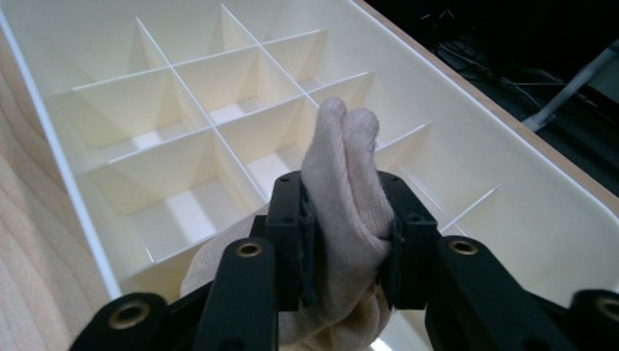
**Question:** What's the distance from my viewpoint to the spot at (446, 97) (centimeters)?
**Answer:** 19.4cm.

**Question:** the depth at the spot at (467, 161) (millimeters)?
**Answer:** 197mm.

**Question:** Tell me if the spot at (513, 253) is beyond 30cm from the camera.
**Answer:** No.

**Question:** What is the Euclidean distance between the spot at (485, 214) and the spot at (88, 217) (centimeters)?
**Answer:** 20.7cm.

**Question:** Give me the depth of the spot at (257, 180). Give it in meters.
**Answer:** 0.215m.

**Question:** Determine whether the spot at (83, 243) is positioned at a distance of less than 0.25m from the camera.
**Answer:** Yes.

